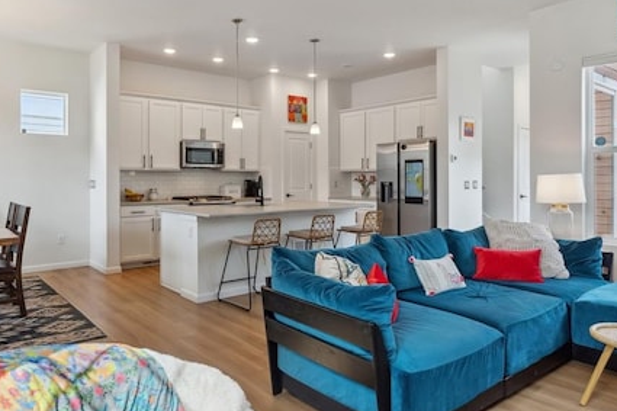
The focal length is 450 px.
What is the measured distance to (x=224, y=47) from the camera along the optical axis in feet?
19.1

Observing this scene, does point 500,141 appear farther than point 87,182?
Yes

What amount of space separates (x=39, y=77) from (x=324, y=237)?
4.23 m

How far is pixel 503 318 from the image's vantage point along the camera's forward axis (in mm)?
2797

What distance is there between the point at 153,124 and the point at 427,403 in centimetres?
544

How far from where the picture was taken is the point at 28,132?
215 inches

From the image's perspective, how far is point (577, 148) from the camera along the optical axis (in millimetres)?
4702

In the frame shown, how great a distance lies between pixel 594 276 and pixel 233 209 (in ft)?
10.7

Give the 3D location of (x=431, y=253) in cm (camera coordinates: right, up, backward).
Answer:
(93, -36, -362)

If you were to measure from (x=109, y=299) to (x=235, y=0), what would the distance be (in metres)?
3.25

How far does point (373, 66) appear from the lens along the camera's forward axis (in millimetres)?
7111

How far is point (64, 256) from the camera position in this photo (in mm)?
5884

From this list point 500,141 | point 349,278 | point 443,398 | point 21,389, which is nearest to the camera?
point 21,389

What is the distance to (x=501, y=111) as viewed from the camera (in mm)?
7762

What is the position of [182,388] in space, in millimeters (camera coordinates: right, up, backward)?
(-440, -627, -1560)

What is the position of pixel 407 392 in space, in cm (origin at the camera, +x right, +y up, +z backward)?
(43, -83, -212)

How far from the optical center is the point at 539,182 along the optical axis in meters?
4.52

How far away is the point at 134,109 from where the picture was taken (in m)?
6.14

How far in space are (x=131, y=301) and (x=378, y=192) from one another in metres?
4.15

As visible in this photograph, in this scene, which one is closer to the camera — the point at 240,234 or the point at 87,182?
the point at 240,234

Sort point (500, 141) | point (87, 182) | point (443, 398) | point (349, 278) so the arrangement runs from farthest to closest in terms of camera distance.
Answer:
1. point (500, 141)
2. point (87, 182)
3. point (349, 278)
4. point (443, 398)

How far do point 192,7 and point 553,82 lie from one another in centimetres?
377

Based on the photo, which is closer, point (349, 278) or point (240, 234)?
point (349, 278)
